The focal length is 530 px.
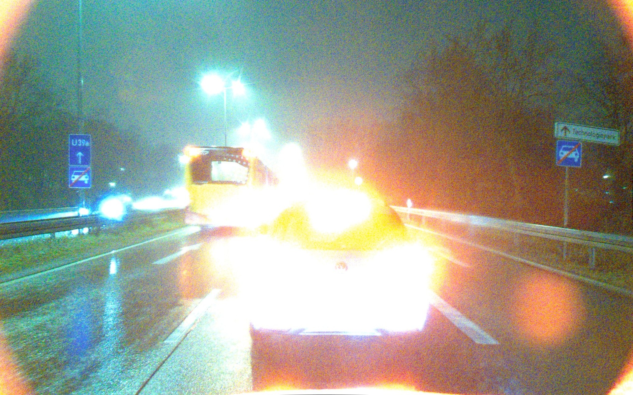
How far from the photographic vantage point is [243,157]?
735 inches

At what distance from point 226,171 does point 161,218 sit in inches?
346

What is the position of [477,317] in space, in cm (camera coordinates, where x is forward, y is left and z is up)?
(679, -198, -150)

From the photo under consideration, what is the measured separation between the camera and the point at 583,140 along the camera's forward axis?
42.8 ft

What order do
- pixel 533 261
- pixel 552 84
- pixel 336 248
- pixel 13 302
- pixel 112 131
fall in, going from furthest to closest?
pixel 552 84, pixel 112 131, pixel 533 261, pixel 13 302, pixel 336 248

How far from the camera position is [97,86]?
16.0 metres

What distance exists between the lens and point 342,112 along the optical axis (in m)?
4.85

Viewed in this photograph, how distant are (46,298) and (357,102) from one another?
18.7ft

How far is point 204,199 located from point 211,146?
179 cm

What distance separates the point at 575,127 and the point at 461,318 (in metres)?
8.33

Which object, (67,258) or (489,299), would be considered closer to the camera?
(489,299)

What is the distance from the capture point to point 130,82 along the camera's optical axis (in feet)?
52.1

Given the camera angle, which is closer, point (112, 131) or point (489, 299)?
point (489, 299)

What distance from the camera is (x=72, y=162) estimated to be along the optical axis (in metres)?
15.6

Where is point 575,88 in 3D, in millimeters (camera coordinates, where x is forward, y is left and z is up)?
(25204, -12005, 4766)

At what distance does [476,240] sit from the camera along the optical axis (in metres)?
17.4

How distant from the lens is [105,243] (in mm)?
15374

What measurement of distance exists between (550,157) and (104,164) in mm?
12461

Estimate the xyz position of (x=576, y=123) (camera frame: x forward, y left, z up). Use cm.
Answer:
(1305, -624, 166)

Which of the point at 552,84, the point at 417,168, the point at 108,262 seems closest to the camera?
the point at 108,262

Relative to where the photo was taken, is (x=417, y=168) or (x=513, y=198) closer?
(x=513, y=198)

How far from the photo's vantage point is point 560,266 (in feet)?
37.9

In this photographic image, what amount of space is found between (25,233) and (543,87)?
22345mm
